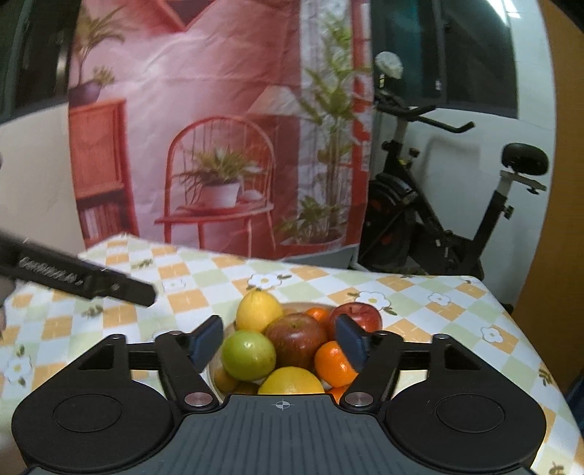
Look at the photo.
> Say which is nearer to the lens: the yellow citrus at (291, 380) or pixel (209, 164). Return JSON.
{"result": "yellow citrus at (291, 380)"}
> distance from camera to pixel (307, 293)? Use m. A rough figure will do. Return JSON.
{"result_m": 0.42}
> How far into the scene is pixel (372, 85), counting from the camera? Use m. A rough figure will do. Return JSON.
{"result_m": 1.03}
> distance from camera to pixel (383, 219)? Use m. A rough figure will do. Return JSON.
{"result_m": 1.28}
> Is it pixel (288, 372) or pixel (130, 123) that's farther from the camera? Return JSON.
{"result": "pixel (130, 123)"}
> Depth to pixel (348, 113), please. Use m. A rough figure will do. Return JSON.
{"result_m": 1.05}
